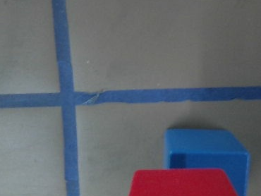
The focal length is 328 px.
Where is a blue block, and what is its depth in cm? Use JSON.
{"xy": [207, 152], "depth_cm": 19.5}
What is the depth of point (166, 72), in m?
0.233
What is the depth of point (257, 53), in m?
0.231
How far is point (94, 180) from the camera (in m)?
0.247
